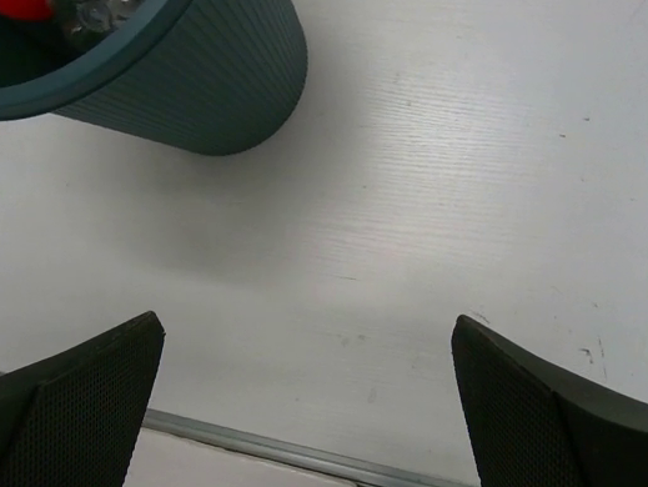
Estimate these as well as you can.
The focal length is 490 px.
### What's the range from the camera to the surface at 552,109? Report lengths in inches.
15.7in.

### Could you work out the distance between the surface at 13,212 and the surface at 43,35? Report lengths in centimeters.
~24.5cm

